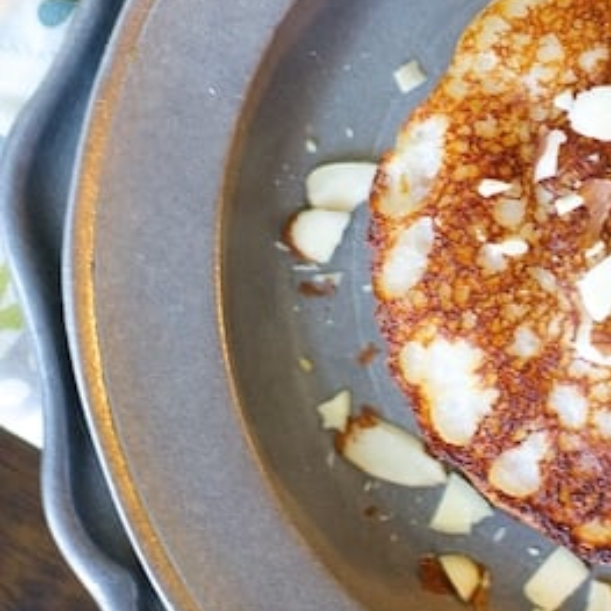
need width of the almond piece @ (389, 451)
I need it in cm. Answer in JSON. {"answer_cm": 1.0}
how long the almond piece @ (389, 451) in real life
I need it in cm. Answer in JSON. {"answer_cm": 2.1}
